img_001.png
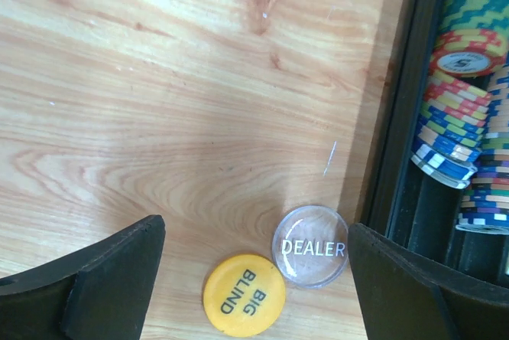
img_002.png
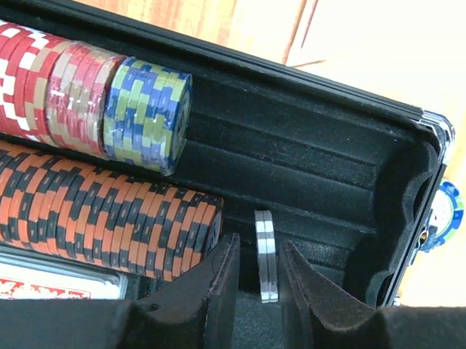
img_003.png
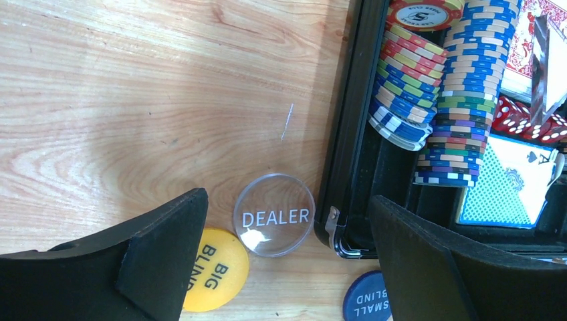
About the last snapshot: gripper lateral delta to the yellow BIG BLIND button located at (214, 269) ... left: 0.040 metres
